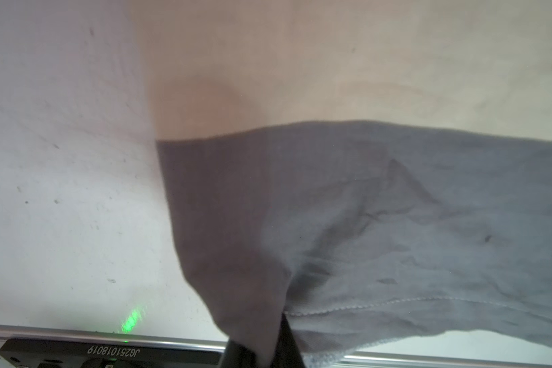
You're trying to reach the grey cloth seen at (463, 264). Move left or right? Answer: right
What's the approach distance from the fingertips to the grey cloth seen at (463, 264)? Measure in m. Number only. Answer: 0.015
